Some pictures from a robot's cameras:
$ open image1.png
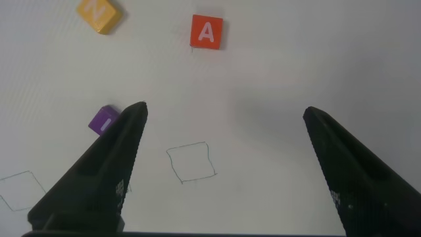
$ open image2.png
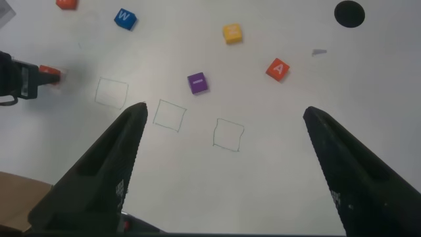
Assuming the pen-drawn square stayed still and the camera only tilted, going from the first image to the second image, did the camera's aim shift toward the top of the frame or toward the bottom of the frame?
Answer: Toward the bottom of the frame
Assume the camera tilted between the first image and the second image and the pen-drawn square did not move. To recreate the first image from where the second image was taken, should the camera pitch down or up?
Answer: Up
